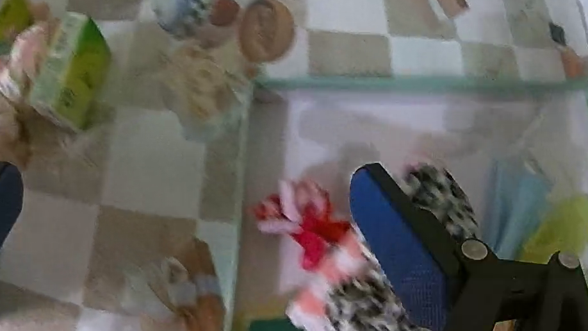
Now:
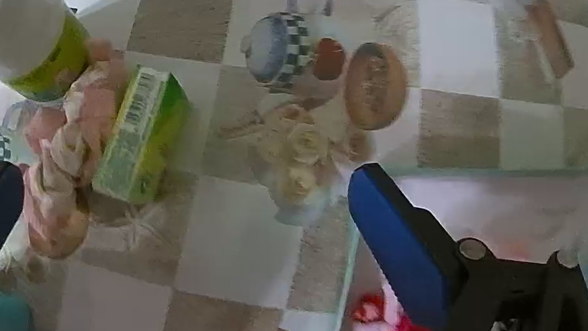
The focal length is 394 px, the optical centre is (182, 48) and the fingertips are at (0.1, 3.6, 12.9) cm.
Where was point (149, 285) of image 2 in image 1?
[79, 204]
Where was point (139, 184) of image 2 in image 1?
[63, 97]
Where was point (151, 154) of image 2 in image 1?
[74, 75]
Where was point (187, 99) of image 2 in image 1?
[109, 48]
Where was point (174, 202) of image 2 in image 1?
[98, 130]
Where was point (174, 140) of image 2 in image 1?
[98, 79]
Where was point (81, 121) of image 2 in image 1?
[22, 58]
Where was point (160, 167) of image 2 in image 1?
[84, 94]
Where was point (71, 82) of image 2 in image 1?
[17, 35]
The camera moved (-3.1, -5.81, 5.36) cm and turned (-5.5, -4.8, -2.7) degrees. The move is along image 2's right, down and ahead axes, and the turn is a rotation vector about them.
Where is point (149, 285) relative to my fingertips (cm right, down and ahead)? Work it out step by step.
Match in image 1: (79, 204)
Lens distortion: too large to triangulate
Depth ≈ 18.9 cm
Right of the camera ≈ -1.8 cm
Down from the camera ≈ 13.0 cm
From the fingertips = (right, down, depth) - fingertips = (-1.8, 13.0, 18.9) - (0.1, 3.6, 12.9) = (-1.9, 9.4, 6.0) cm
Between the fingers? no
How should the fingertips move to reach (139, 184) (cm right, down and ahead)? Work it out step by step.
Match in image 1: (63, 97)
Lens distortion: small
With the camera's turn undone = (63, 97) rotated by (5.5, 4.8, 2.7) degrees = (98, 54)
Shift in y = 54 - 184 = -130 px
Pixels from centre = 54 - 48 = 6 px
Depth = (focal length · move down - pixels from centre · move ahead) / shift = (394 · (-5.81) - 6 · 5.36) / (-130) = (-2289.14 - 32.16) / (-130) = -2321.3 / (-130) = 17.9 cm
Right of the camera ≈ -2.0 cm
Down from the camera ≈ 6.4 cm
From the fingertips = (right, down, depth) - fingertips = (-2.0, 6.4, 17.9) - (0.1, 3.6, 12.9) = (-2.1, 2.8, 5.0) cm
Between the fingers? no
